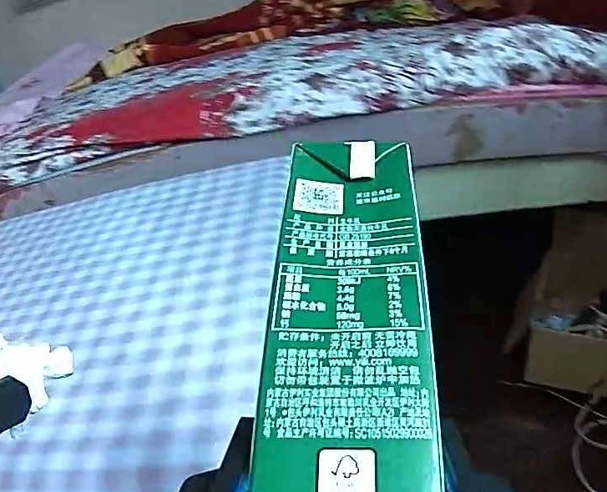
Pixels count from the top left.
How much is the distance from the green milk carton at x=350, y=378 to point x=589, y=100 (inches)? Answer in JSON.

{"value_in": 32.8}

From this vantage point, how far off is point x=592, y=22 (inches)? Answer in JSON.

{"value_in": 38.4}

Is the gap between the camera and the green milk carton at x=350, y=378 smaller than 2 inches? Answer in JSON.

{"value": false}

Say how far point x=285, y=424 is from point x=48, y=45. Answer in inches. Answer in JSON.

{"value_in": 97.5}

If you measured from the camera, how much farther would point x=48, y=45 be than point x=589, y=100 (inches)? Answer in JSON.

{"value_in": 51.4}

